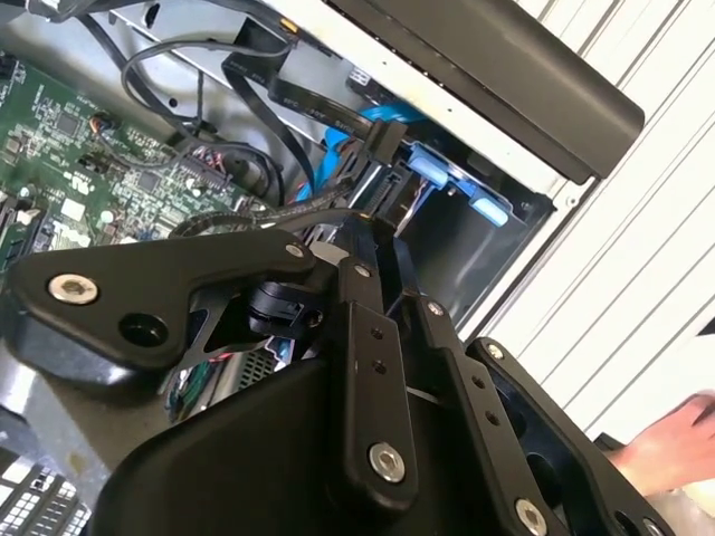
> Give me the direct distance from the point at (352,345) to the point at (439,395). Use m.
0.024 meters.
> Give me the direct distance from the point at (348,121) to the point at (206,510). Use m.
0.114 meters.
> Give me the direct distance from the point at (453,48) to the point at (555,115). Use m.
0.045 meters.
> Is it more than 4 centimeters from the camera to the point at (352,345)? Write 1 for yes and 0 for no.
1
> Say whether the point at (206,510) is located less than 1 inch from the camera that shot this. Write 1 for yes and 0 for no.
0
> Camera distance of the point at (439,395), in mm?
94 millimeters.
